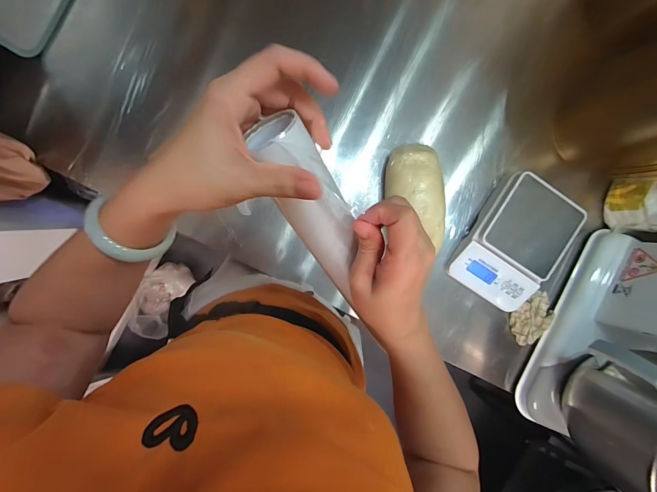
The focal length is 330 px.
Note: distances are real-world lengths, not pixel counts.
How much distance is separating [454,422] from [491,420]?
4.369 ft

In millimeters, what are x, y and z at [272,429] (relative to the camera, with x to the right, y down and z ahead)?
(-35, 117, 207)

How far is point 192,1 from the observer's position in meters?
0.848

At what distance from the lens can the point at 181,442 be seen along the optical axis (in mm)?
185

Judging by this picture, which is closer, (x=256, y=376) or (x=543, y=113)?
(x=256, y=376)

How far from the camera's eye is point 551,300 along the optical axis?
66.4 cm

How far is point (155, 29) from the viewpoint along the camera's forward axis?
805 millimetres

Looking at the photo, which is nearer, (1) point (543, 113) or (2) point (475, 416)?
(1) point (543, 113)

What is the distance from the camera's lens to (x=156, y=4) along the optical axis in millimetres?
777

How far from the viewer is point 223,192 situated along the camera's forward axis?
201 mm

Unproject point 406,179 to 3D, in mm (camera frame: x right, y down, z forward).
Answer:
(133, -112, 554)

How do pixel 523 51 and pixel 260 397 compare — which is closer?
pixel 260 397

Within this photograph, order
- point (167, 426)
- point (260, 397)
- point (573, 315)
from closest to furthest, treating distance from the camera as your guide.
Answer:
point (167, 426), point (260, 397), point (573, 315)

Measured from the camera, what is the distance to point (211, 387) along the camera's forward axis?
0.730 ft

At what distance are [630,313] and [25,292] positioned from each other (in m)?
0.856

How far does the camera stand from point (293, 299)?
457 mm

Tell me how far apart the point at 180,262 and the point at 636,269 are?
1.405m

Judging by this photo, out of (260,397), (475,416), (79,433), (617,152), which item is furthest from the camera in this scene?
(475,416)

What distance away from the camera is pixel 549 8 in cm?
66.5

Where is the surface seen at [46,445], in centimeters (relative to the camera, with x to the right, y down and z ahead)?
(-13.7, 9.7, 15.8)

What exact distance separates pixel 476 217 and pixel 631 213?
28.9cm

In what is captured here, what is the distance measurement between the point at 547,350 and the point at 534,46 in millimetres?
644

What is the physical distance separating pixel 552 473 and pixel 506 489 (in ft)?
0.732
